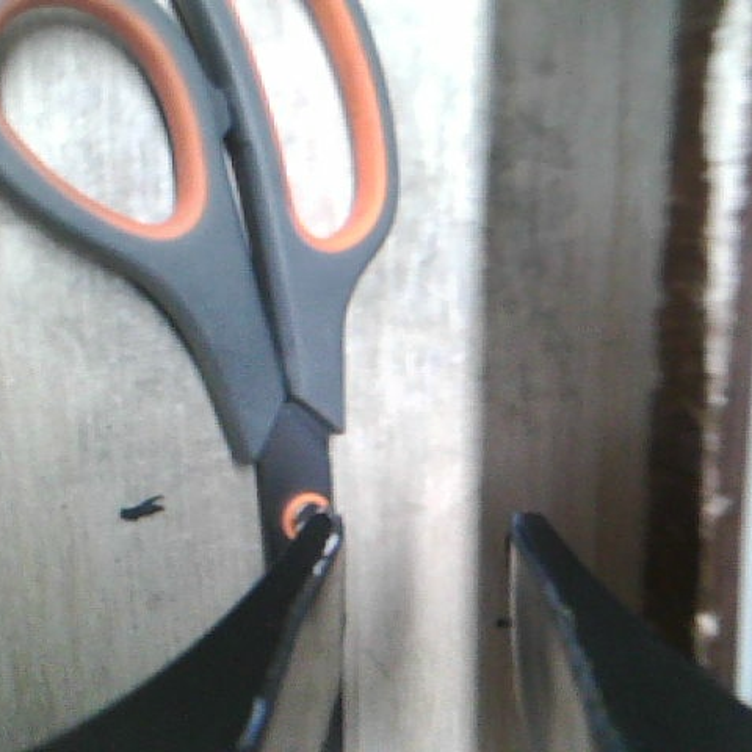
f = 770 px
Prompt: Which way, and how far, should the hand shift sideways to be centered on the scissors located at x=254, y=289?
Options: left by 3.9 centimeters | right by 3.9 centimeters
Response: left by 3.9 centimeters

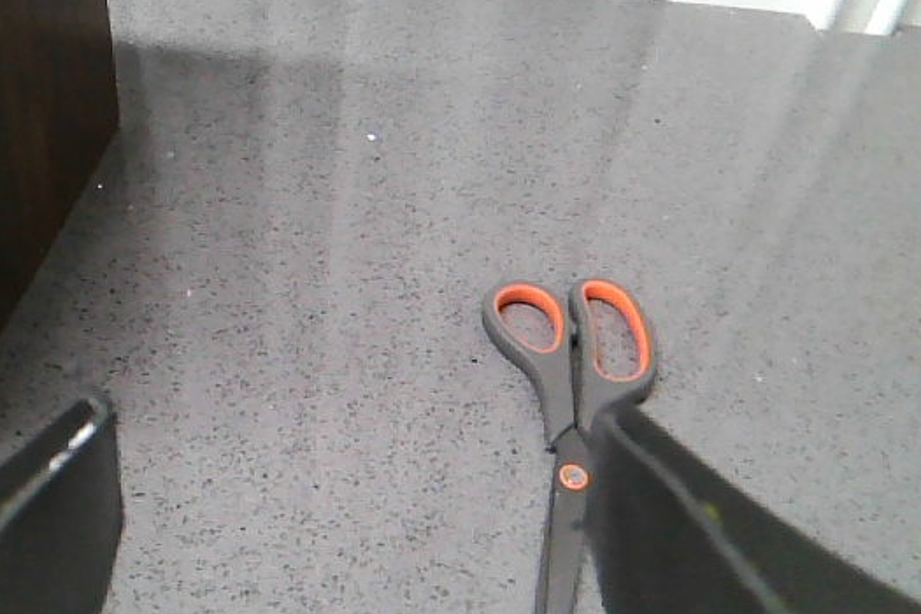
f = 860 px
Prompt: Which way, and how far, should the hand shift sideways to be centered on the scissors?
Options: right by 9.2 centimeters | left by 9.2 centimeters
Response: right by 9.2 centimeters

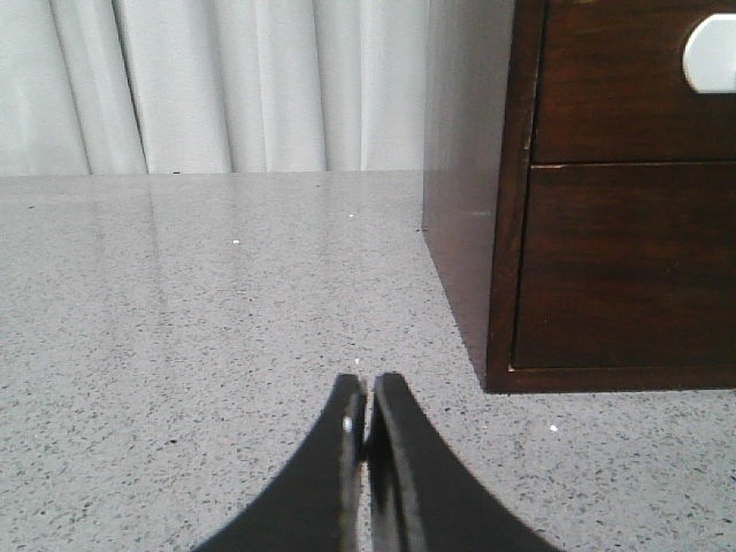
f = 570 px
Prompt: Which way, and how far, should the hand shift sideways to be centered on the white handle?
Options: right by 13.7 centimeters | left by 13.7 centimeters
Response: right by 13.7 centimeters

